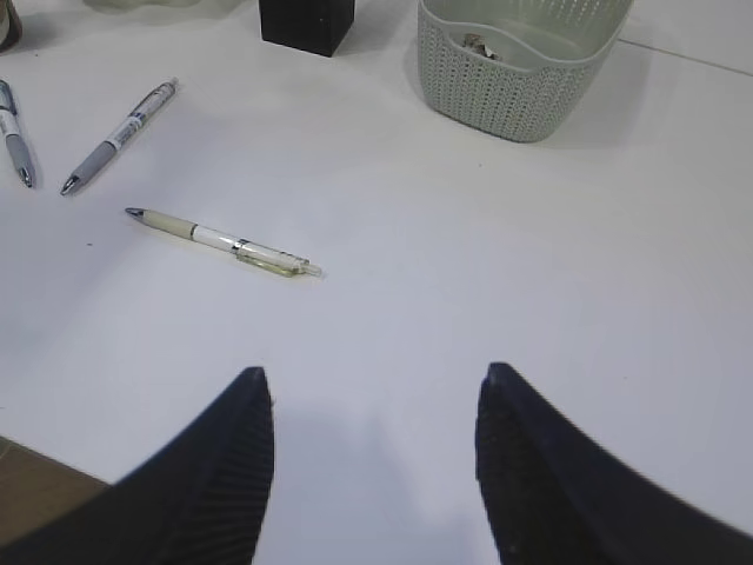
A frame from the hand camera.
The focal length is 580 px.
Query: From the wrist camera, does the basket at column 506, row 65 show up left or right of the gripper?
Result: right
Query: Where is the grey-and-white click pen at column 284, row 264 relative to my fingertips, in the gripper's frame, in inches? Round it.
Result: left: 2 inches; down: 4 inches; forward: 10 inches
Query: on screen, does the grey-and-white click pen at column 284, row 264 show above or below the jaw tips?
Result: above
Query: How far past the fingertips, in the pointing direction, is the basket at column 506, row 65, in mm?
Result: about 351 millimetres
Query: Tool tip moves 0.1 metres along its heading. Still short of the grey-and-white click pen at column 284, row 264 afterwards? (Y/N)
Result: Y
